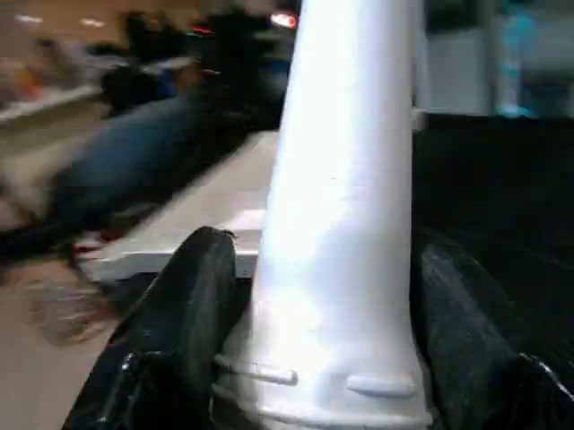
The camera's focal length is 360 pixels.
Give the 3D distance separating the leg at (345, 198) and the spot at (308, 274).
I get 1.9 cm.
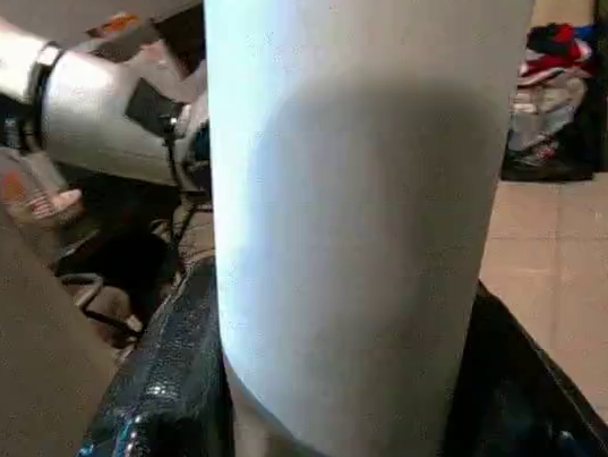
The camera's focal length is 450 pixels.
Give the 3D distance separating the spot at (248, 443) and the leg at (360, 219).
I get 4.3 cm.
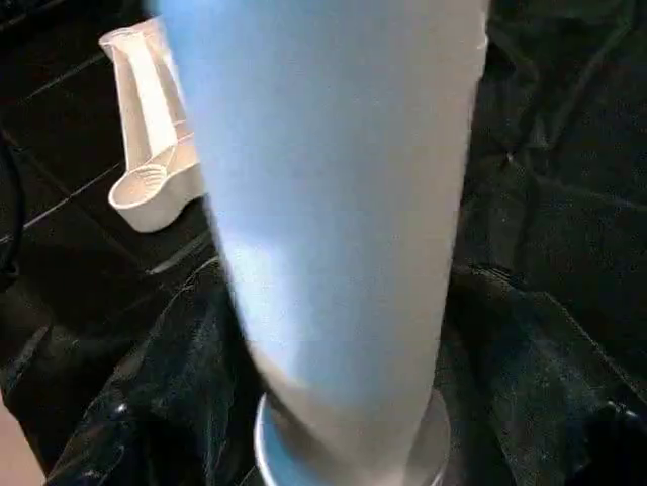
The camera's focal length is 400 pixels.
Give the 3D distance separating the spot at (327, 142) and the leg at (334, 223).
I get 1.1 cm.
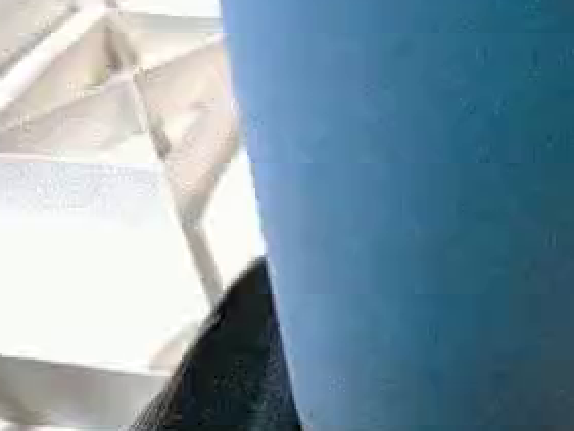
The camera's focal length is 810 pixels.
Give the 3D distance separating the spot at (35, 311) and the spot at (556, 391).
I get 33.6 cm.
